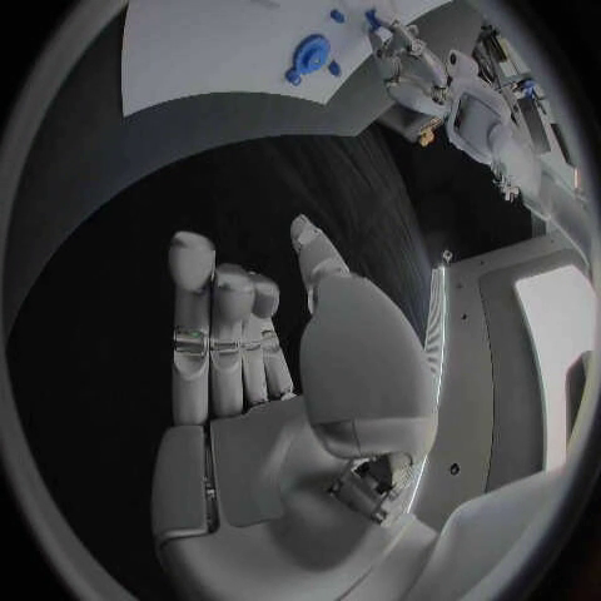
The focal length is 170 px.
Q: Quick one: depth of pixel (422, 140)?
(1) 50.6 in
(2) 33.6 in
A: 1
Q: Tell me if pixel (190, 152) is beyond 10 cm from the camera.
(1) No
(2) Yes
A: 2
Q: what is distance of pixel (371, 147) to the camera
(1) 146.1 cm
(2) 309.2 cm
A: 1
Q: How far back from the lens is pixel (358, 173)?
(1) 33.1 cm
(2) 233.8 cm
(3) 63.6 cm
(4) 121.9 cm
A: 4
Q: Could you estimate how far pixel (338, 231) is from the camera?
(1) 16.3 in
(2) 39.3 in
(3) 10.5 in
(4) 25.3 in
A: 2
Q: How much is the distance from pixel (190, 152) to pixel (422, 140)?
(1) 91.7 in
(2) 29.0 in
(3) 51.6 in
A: 1
